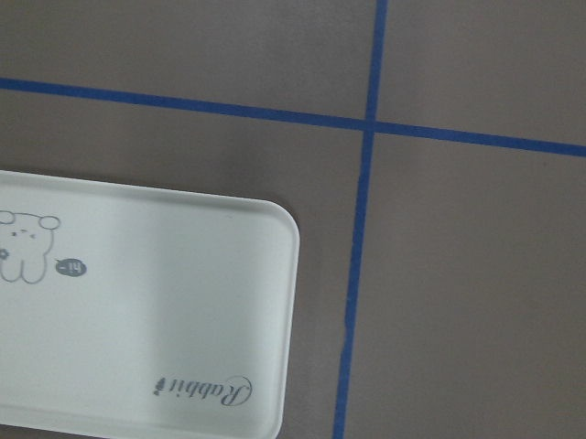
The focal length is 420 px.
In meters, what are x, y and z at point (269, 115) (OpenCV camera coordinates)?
(-0.022, -0.094, 0.389)

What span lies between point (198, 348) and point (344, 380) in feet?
0.45

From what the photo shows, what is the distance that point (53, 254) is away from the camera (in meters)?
0.38

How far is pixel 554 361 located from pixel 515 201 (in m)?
0.15

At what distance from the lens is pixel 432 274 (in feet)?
1.27

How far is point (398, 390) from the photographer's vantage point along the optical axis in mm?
386

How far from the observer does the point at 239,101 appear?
390 mm

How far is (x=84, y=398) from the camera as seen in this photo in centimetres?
38.3

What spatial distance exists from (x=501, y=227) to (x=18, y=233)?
442mm

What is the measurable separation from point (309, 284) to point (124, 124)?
225mm

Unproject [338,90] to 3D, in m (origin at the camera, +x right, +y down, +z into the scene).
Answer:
(0.042, -0.118, 0.390)

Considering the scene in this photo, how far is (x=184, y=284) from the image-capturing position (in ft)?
1.26

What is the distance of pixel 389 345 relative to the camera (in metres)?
0.39

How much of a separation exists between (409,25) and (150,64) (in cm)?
24.2

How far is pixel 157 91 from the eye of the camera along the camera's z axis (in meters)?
0.39

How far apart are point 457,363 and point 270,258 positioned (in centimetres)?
19.6

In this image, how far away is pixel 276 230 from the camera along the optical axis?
1.260 feet

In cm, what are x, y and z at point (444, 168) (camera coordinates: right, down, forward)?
(13.9, -4.5, 38.9)
